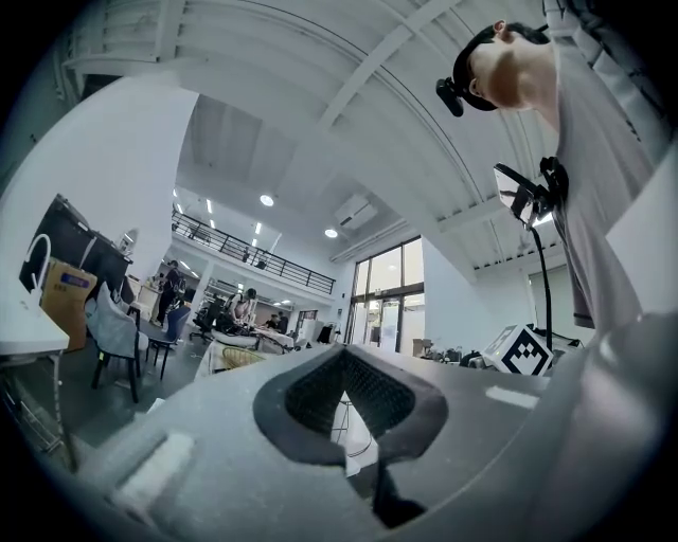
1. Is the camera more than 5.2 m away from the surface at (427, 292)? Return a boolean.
false
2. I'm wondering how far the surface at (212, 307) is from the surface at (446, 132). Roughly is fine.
approximately 4.8 m
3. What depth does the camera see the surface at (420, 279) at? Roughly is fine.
approximately 4.3 m
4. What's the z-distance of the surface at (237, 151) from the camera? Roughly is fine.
approximately 4.2 m
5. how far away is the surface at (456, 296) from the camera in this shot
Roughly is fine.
approximately 3.0 m
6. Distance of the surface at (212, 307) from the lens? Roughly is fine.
approximately 3.0 m
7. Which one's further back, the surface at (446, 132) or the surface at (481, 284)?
the surface at (481, 284)
